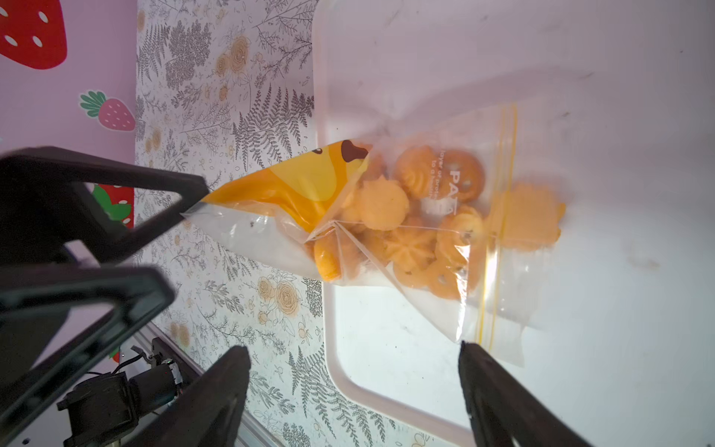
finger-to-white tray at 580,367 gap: 166 mm
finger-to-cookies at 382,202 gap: 106 mm
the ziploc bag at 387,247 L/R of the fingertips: Right
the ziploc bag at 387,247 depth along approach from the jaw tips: 93 mm
